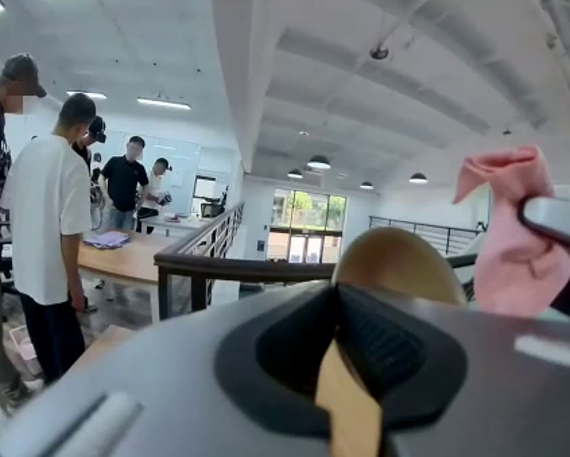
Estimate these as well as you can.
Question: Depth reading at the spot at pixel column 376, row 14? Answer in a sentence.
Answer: In camera coordinates, the spot at pixel column 376, row 14 has a depth of 1.55 metres.

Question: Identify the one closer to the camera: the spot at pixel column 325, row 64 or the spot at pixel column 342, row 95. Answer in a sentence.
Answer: Of the spot at pixel column 325, row 64 and the spot at pixel column 342, row 95, the shallower in depth is the spot at pixel column 325, row 64.

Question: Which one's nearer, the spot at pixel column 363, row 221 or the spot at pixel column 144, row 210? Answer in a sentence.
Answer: Weighing the spot at pixel column 363, row 221 against the spot at pixel column 144, row 210 for camera distance, the nearer is the spot at pixel column 144, row 210.

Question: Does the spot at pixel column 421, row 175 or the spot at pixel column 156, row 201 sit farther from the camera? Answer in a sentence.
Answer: Between the spot at pixel column 421, row 175 and the spot at pixel column 156, row 201, the more distant from the lens is the spot at pixel column 421, row 175.

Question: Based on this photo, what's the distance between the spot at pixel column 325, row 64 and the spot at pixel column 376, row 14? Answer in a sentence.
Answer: As the crow flies, the spot at pixel column 325, row 64 to the spot at pixel column 376, row 14 is 1.26 metres.

